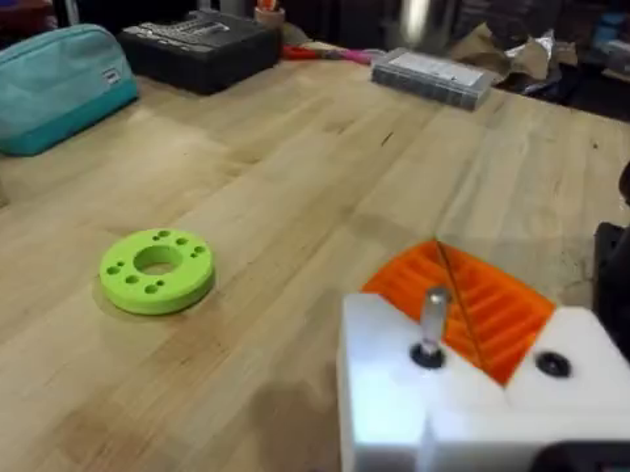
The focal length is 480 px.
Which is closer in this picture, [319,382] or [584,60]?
[319,382]

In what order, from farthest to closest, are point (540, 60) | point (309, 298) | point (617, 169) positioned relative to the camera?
point (540, 60)
point (617, 169)
point (309, 298)

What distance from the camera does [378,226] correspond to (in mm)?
494

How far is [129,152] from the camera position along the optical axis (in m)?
0.560

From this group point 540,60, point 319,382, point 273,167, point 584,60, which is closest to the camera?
point 319,382

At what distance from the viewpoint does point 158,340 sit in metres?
0.350

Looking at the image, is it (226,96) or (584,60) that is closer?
(226,96)

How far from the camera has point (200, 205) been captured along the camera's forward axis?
490 mm

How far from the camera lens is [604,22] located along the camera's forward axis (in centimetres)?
131.8

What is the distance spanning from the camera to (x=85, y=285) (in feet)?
1.266

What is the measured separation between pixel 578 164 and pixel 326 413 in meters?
0.547

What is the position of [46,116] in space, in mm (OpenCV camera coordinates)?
(-300, -134, 539)

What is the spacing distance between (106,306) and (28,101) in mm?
292

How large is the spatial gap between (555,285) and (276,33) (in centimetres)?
62.1

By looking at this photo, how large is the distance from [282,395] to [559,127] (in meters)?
0.668

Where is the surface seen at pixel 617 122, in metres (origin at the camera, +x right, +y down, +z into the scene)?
(0.519, -0.195, 0.815)

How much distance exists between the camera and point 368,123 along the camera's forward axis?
0.697 metres

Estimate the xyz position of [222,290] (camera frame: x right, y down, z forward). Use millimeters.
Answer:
(-77, 45, 397)

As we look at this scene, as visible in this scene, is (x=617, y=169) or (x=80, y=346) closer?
(x=80, y=346)

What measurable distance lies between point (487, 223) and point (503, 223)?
0.062 feet

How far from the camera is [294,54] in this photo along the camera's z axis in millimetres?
882

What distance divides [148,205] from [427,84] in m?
0.525

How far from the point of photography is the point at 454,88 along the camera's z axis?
0.781m
